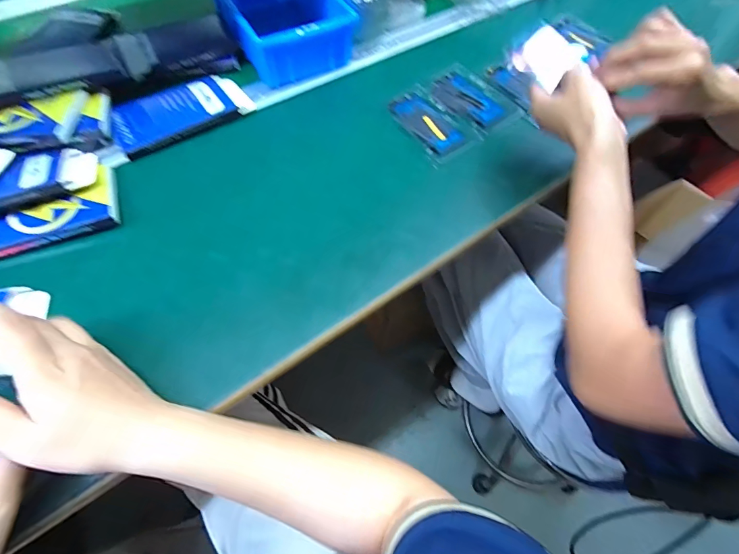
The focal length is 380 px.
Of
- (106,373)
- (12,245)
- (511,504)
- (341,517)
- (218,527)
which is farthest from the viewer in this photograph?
(511,504)

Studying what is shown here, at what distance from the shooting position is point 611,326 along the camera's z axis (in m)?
0.32

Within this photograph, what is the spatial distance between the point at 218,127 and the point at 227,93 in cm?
5.2

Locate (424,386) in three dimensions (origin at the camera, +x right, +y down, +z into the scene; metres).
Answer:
(0.141, 0.278, 0.946)

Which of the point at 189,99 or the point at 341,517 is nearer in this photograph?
the point at 341,517

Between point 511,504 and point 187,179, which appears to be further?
point 511,504

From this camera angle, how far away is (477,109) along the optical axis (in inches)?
19.27

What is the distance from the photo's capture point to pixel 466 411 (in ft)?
2.97

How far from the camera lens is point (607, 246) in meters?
0.33

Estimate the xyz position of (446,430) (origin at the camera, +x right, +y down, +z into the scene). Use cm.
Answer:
(18.9, 37.6, 91.4)

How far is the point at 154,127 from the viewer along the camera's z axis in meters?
0.43

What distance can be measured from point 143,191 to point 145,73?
17.4 centimetres

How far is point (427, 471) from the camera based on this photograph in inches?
35.54

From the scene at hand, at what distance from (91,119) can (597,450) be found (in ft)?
2.38

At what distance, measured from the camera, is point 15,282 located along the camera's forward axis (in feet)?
1.15

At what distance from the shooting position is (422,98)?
0.49 metres

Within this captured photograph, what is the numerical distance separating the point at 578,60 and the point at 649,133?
832 millimetres

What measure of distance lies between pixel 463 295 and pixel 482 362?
0.384 ft

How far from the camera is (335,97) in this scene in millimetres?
481

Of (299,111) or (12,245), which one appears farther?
(299,111)

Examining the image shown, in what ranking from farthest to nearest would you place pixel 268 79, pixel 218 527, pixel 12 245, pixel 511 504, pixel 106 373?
pixel 511 504 → pixel 268 79 → pixel 218 527 → pixel 12 245 → pixel 106 373

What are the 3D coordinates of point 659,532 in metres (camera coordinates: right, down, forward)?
(0.379, 0.333, 0.482)

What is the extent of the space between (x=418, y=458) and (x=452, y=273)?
51.3cm
